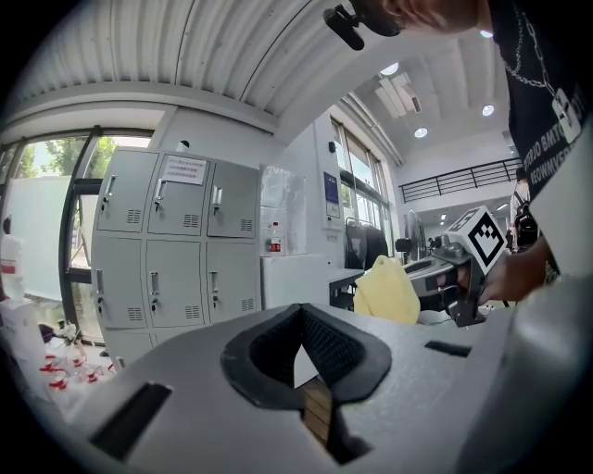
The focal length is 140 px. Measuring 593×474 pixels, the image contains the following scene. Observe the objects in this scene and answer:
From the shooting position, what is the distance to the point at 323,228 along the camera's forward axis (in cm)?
184.4

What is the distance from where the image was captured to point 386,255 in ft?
7.673

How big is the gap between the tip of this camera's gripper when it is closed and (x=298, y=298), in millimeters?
844

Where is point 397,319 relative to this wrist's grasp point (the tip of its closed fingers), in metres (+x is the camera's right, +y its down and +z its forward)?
(0.111, 0.048, 0.022)

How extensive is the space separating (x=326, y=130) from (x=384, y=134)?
336.6 centimetres

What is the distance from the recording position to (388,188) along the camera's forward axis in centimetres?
474.7

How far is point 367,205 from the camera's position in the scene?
136.81 inches

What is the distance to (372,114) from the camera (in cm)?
313.8

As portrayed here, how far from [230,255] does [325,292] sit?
2.442 ft

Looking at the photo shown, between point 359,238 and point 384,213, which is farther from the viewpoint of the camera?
point 384,213

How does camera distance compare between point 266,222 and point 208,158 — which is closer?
point 208,158

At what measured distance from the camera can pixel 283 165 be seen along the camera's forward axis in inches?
60.71

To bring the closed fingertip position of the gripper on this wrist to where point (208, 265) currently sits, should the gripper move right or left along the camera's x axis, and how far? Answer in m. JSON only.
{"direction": "left", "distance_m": 0.457}

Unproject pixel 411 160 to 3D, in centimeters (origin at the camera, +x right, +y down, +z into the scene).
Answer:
(491.0, -325.8, 464.0)

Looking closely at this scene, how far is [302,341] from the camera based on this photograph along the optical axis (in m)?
0.093

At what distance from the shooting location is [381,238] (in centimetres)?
229.0

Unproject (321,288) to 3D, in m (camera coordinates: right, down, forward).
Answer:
(0.180, 0.398, 1.011)

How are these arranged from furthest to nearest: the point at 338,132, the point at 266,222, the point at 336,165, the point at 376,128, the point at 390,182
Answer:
1. the point at 390,182
2. the point at 376,128
3. the point at 338,132
4. the point at 336,165
5. the point at 266,222

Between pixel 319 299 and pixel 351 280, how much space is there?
0.591 meters

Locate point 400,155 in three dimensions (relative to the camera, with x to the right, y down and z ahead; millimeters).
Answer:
(4446, -3471, 4793)

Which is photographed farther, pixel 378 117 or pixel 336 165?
pixel 378 117

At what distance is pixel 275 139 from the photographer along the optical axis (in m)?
1.521

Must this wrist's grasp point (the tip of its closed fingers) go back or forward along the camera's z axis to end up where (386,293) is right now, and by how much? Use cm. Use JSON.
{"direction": "forward", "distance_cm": 4.1}

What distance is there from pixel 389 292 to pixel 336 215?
6.492 feet

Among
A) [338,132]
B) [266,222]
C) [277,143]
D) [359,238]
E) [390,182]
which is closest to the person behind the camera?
[266,222]

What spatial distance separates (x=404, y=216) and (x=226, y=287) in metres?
6.602

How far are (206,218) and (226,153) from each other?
0.890 metres
